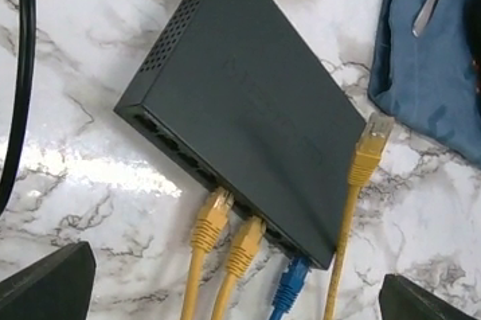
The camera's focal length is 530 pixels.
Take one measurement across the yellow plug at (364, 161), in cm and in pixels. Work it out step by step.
True size ≈ 4.1 cm
Endpoints: (354, 188), (382, 116)
Size in the image = √((382 - 354)² + (188 - 116)²) = 77 px
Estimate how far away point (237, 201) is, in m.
0.30
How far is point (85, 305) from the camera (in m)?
0.15
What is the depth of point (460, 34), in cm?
46.0
